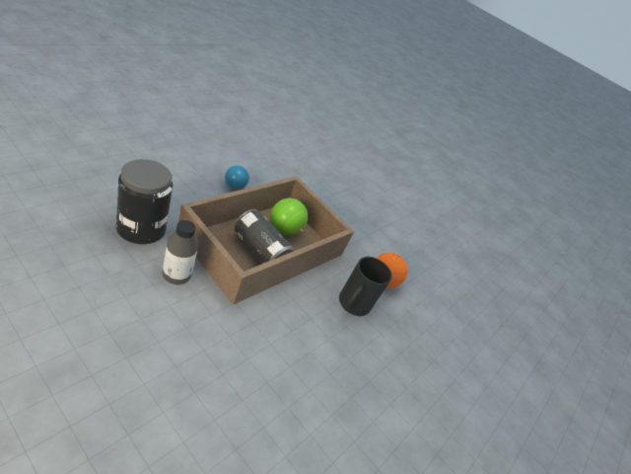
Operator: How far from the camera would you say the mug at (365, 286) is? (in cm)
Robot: About 81.7 centimeters
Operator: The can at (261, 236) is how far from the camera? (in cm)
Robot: About 85.1 centimeters
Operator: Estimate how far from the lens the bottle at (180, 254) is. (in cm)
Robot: About 72.8 centimeters
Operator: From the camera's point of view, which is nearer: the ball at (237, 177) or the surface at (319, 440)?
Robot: The surface at (319, 440)
